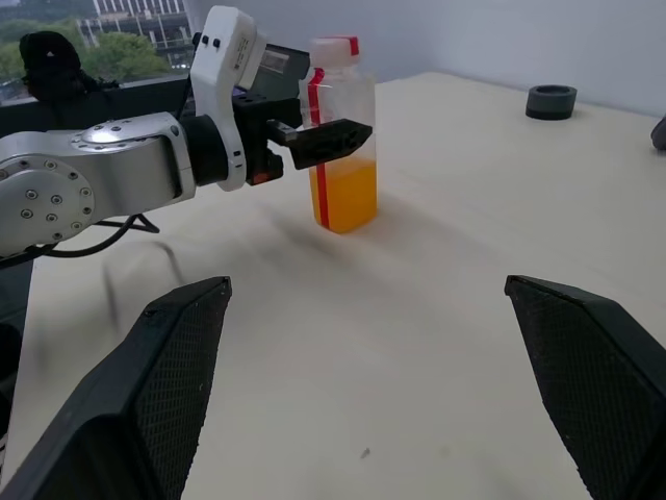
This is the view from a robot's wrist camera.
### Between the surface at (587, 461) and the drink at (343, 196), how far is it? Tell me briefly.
Roughly 0.302m.

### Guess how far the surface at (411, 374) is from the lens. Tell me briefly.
Estimated at 0.244m.

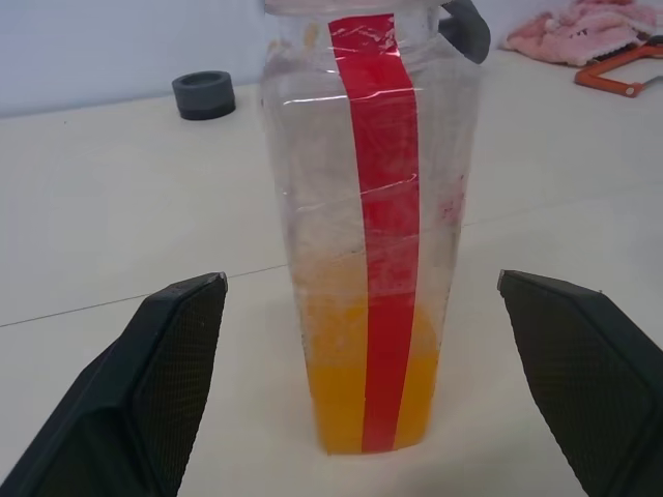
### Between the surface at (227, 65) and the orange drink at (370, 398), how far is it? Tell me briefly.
Roughly 0.492m.

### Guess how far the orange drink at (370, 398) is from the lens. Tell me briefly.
Estimated at 0.125m.

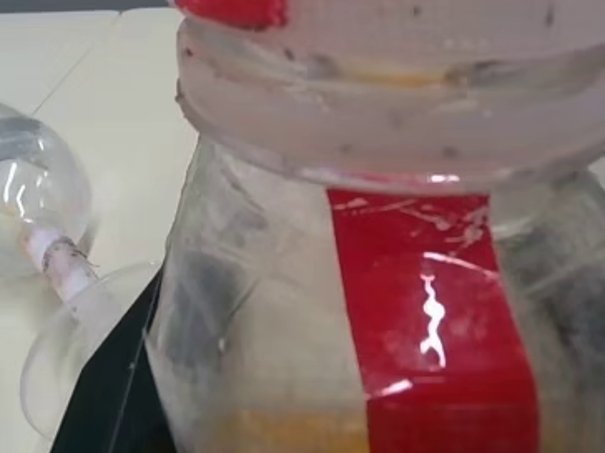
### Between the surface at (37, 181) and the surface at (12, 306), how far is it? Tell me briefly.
Roughly 0.054m.

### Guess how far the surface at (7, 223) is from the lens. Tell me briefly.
Estimated at 0.251m.

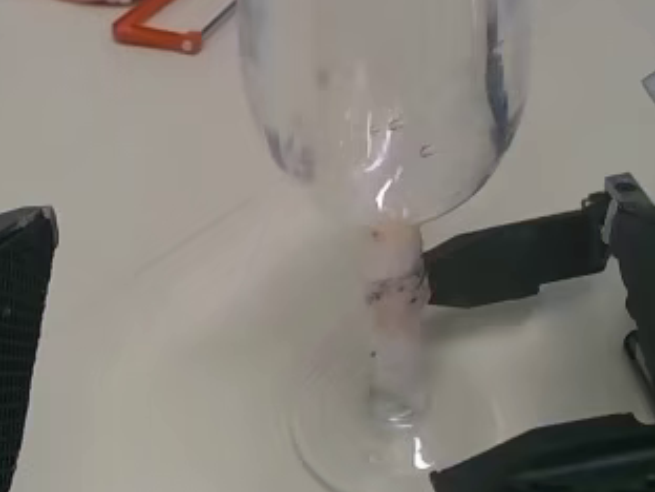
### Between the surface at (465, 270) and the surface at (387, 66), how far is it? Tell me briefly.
Roughly 0.118m.

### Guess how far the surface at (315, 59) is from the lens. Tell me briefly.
Estimated at 0.175m.

